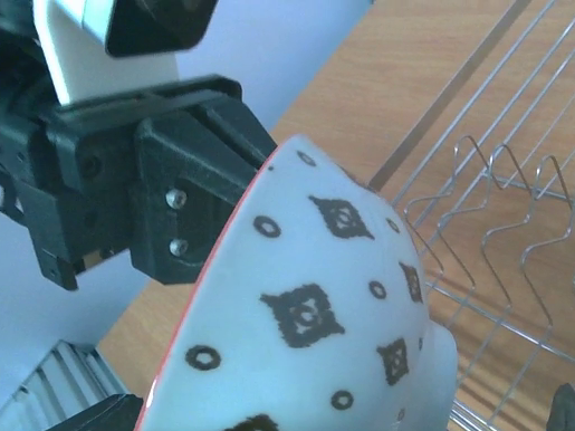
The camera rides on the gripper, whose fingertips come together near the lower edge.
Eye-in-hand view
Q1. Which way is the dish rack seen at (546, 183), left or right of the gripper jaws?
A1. right

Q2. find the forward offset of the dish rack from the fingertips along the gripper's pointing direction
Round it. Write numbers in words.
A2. twelve inches

